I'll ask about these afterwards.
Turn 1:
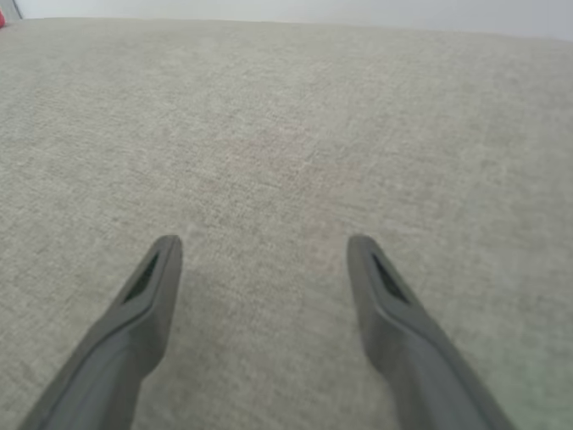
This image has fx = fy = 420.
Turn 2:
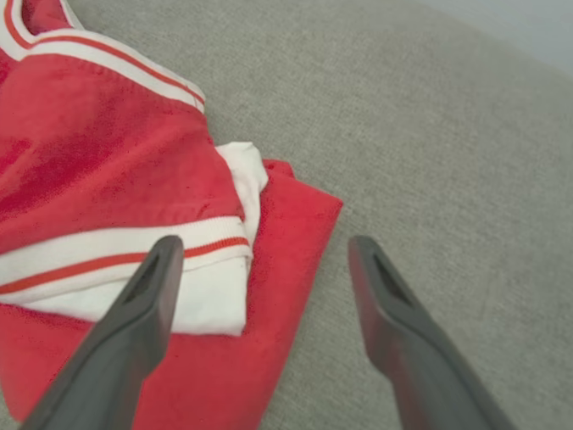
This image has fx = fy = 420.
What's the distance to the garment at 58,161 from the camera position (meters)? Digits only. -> 0.137
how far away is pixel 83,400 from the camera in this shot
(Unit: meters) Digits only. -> 0.063
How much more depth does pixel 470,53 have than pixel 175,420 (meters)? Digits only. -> 0.177
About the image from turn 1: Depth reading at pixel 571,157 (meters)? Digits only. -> 0.138
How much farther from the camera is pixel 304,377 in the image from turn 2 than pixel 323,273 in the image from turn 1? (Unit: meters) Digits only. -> 0.063
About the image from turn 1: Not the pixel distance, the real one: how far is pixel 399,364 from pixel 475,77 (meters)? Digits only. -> 0.160
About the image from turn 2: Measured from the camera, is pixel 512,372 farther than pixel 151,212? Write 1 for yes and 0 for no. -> 1
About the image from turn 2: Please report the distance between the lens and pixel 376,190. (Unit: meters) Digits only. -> 0.222
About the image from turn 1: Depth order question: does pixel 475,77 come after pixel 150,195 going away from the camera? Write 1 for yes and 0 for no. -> 1
